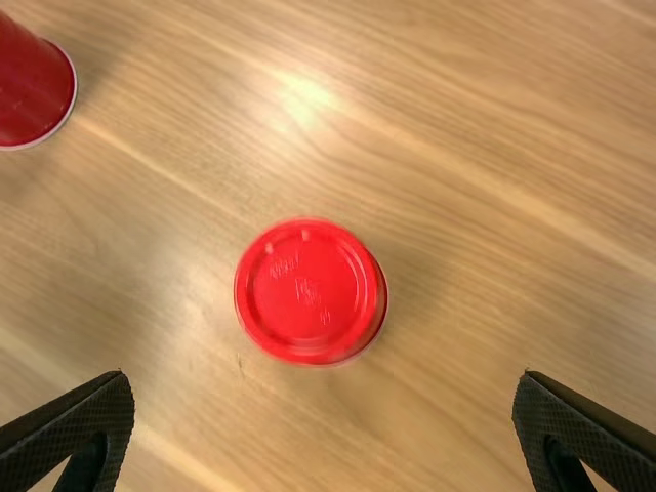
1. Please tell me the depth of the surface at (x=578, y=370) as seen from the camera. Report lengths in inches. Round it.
around 10 in
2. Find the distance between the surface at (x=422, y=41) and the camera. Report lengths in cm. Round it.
around 30 cm
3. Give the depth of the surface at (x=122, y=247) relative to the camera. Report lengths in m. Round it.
around 0.29 m
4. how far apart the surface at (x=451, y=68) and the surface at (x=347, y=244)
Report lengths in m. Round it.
around 0.20 m
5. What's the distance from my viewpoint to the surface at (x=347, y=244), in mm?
around 171 mm
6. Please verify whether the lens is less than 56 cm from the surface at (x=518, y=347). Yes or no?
yes
